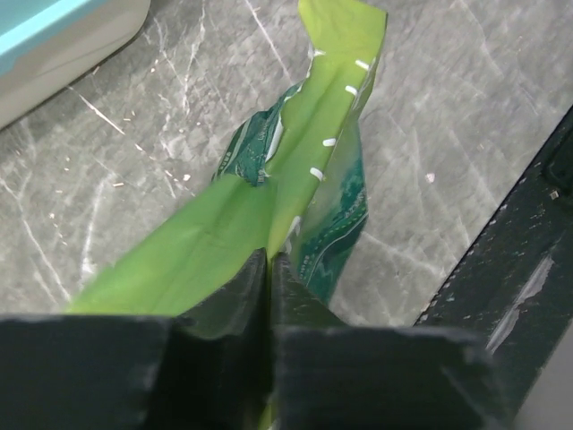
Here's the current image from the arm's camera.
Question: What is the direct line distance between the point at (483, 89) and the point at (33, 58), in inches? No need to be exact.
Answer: Best guess: 17 inches.

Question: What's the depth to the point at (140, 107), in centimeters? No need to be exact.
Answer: Roughly 35 centimeters from the viewpoint.

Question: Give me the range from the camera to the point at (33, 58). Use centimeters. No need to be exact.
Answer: 28 centimeters, roughly.

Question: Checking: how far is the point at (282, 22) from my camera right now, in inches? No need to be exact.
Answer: I'd estimate 15 inches.

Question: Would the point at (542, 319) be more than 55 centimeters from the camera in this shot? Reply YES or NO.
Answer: NO

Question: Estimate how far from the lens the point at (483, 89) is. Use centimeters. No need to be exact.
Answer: Roughly 38 centimeters from the viewpoint.

